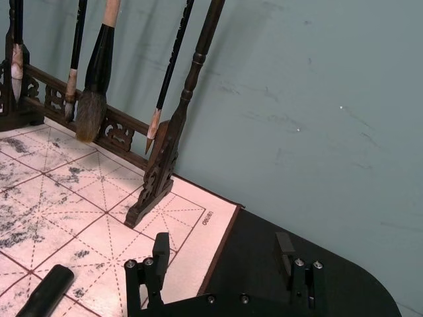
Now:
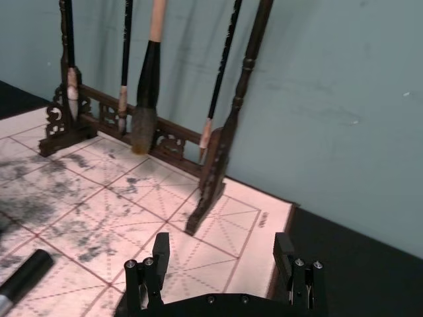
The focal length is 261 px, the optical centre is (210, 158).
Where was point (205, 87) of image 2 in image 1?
[161, 84]
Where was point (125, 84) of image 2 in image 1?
[76, 67]
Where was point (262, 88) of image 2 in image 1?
[215, 90]
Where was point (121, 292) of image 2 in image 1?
[42, 279]
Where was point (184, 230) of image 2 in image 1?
[123, 222]
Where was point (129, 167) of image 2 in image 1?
[73, 157]
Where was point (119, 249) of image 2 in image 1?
[48, 237]
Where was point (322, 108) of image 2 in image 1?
[269, 114]
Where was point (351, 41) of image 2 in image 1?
[296, 55]
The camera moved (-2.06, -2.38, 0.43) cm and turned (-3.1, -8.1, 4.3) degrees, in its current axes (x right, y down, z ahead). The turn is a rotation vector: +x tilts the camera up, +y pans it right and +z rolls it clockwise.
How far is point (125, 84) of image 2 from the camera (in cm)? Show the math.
Same point in image 1: (76, 67)
Lens distortion: small
Without the rotation = (76, 67) rotated by (3.1, 8.1, -4.3) degrees = (111, 66)
Parallax in y = 66 - 84 = -18 px
Pixels from centre = 66 - 158 = -92 px
Depth = (focal length * move down - pixels from centre * move ahead) / parallax = (261 * (-2.38) - (-92) * 0.43) / (-18) = (-621.18 - (-39.56)) / (-18) = -581.62 / (-18) = 32.3 cm
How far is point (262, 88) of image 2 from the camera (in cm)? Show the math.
Same point in image 1: (215, 90)
Lens distortion: small
Without the rotation = (215, 90) rotated by (3.1, 8.1, -4.3) degrees = (247, 72)
Parallax in y = 72 - 88 = -16 px
Pixels from centre = 72 - 158 = -86 px
Depth = (focal length * move down - pixels from centre * move ahead) / parallax = (261 * (-2.38) - (-86) * 0.43) / (-16) = (-621.18 - (-36.98)) / (-16) = -584.2 / (-16) = 36.5 cm
